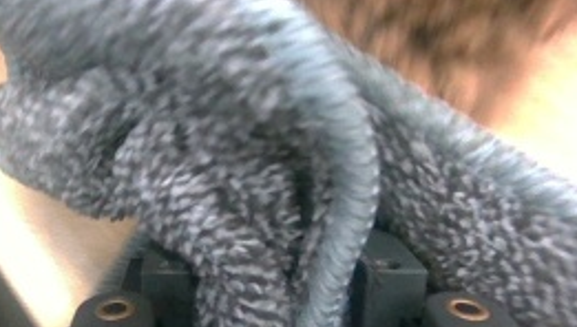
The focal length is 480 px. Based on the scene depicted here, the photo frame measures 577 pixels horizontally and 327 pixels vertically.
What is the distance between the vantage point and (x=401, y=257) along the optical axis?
0.272 ft

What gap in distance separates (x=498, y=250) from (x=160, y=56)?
0.226 ft

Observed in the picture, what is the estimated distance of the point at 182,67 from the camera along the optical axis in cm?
8.2

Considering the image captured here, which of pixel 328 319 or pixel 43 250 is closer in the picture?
pixel 328 319

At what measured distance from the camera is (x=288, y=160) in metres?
0.09

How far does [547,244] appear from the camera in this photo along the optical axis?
89mm

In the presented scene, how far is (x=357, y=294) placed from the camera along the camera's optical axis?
0.08 meters

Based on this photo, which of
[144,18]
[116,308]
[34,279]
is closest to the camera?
[116,308]

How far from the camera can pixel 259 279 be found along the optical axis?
0.08 m

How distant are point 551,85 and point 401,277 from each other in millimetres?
105

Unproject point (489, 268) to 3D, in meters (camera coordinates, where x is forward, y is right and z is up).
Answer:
(0.090, 0.035, -0.019)

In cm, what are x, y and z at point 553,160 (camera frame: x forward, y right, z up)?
(14.8, 7.4, 0.0)

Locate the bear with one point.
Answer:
(414, 5)

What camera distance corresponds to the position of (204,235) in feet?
0.26

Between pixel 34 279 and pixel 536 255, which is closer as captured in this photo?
pixel 536 255

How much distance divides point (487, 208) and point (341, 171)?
0.092ft

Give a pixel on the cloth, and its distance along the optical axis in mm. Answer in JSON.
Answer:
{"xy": [248, 213], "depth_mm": 83}

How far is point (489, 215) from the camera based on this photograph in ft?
0.30

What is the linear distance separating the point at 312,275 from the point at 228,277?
0.048 ft
